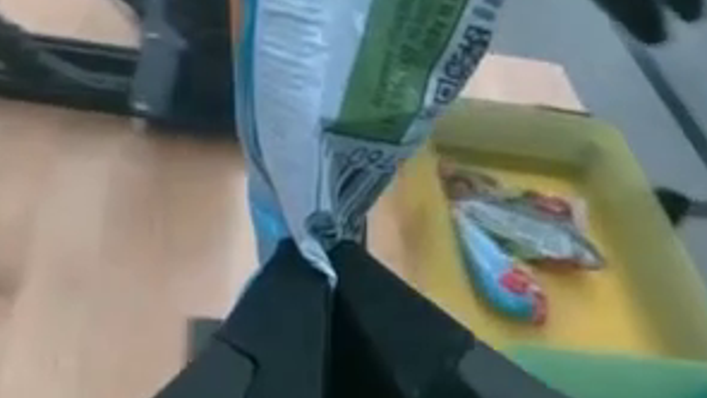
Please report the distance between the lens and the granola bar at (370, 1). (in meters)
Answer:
0.095 meters.
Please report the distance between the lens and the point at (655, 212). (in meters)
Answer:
0.644 meters.
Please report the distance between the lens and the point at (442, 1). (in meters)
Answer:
0.096 meters.
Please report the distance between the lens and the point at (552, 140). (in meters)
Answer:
0.725 meters.
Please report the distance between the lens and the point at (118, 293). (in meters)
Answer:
0.522 meters.
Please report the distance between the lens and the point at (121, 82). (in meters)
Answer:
0.651 meters.
